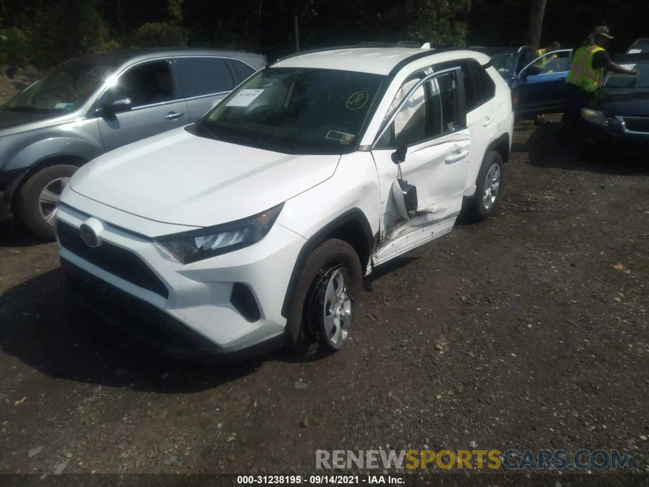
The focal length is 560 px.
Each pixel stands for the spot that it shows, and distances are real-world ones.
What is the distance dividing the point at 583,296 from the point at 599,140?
4232 millimetres

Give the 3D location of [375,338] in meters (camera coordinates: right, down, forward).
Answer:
(0.37, 0.69, 4.05)

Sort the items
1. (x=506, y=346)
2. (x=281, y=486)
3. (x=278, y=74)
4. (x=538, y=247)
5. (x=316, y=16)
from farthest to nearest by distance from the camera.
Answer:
(x=316, y=16)
(x=538, y=247)
(x=278, y=74)
(x=506, y=346)
(x=281, y=486)

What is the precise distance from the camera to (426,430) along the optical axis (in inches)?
125

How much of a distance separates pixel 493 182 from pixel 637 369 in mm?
2866

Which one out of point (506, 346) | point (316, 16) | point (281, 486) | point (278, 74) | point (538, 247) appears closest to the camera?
point (281, 486)

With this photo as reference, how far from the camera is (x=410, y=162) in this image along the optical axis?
416 centimetres

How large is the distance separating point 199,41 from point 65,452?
15006mm

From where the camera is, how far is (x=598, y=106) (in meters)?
8.11

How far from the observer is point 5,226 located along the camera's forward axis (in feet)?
19.4

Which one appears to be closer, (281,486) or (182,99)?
(281,486)

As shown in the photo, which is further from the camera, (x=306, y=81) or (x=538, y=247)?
(x=538, y=247)

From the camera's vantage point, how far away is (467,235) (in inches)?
232

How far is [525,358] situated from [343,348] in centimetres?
125

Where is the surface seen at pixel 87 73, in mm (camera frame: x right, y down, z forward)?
(-2520, -1805, 5957)

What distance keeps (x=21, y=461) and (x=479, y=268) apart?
12.6 ft

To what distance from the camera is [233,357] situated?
3.20m

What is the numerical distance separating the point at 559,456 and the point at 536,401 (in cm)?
43

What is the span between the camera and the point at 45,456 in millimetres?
2951

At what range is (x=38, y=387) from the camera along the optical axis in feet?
11.3

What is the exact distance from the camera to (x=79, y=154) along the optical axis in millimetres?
5508

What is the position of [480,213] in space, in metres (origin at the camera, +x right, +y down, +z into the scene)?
(1.67, -0.32, 6.02)

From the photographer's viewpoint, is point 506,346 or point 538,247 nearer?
point 506,346
